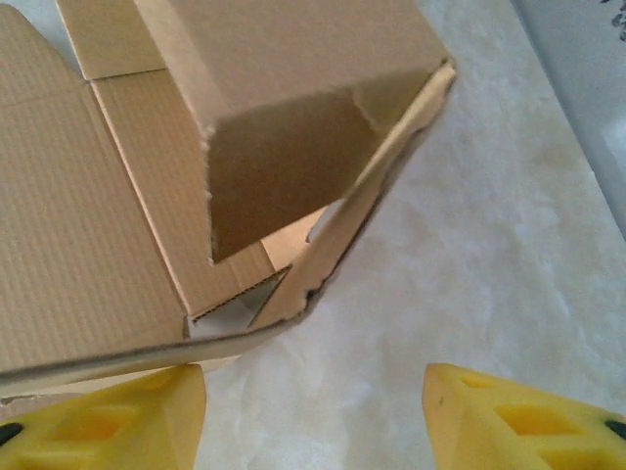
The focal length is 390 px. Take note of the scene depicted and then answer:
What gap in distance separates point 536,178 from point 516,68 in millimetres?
95

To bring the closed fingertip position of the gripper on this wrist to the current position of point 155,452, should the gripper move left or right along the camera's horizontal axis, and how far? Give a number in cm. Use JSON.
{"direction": "left", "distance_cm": 2.8}

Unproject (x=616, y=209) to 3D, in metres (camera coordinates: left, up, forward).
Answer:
(-0.220, 0.022, 0.275)

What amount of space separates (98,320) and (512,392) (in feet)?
0.57

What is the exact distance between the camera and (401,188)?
9.32 inches

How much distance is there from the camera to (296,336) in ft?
0.64

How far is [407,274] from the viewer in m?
0.22

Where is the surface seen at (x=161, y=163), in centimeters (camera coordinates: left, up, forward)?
(8.3, 4.2, 20.9)

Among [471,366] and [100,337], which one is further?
[471,366]

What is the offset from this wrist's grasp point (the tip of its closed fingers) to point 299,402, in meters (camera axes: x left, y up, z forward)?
(0.007, -0.044, 0.093)

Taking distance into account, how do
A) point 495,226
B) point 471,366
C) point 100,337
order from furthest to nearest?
1. point 495,226
2. point 471,366
3. point 100,337

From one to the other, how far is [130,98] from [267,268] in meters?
0.12

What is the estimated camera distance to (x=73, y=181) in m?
0.20

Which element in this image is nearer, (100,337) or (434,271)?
(100,337)

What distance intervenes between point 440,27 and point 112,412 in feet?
1.05

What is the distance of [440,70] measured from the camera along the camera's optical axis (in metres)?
0.06

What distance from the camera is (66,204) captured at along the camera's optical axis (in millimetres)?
193

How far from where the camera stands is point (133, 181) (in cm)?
20.3

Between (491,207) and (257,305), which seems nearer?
(257,305)

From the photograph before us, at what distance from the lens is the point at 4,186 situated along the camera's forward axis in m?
0.19

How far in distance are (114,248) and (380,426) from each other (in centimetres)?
15.9

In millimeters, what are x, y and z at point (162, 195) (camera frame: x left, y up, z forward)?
(80, 23, 204)

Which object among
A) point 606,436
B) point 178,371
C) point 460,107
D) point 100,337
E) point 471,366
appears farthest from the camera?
point 460,107

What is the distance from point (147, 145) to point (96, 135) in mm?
27

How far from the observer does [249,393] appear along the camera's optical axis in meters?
0.18

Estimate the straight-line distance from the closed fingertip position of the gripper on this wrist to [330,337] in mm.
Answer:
107

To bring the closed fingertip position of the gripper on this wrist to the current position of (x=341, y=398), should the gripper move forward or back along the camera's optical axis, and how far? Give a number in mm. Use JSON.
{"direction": "forward", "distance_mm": 98}
